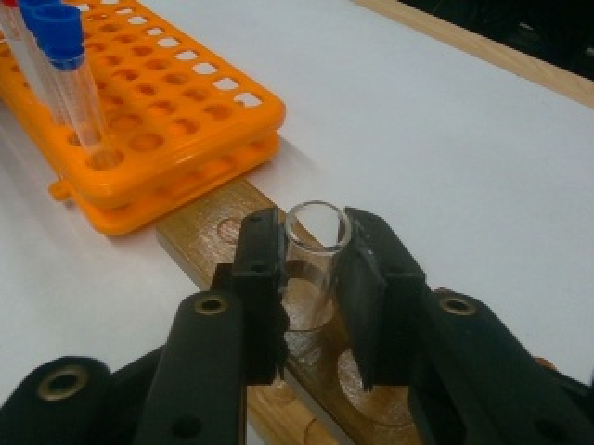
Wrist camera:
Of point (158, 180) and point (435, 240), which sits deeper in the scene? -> point (435, 240)
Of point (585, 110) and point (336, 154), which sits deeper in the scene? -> point (585, 110)
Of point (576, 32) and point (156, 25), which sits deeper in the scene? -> point (576, 32)
